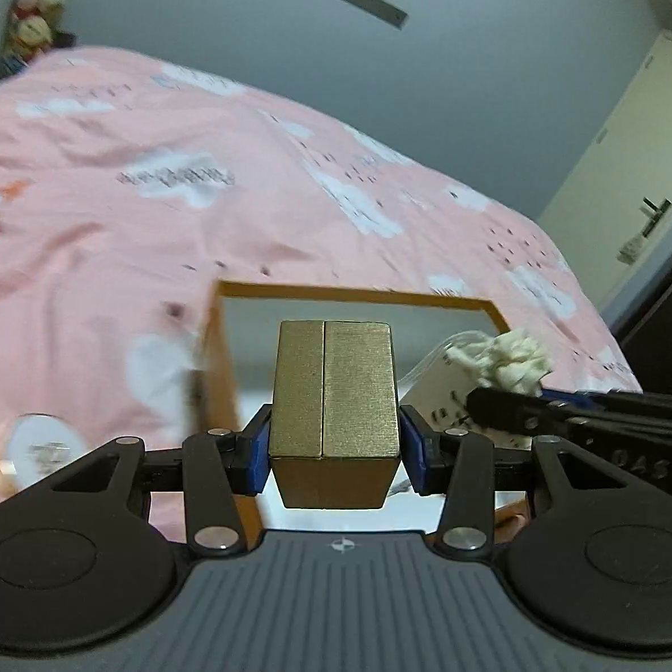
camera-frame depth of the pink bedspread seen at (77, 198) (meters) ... 0.437
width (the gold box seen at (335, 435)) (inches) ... 1.5
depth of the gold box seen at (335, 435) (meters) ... 0.123
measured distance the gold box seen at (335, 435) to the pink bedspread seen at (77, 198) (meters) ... 0.489
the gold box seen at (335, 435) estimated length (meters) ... 0.068
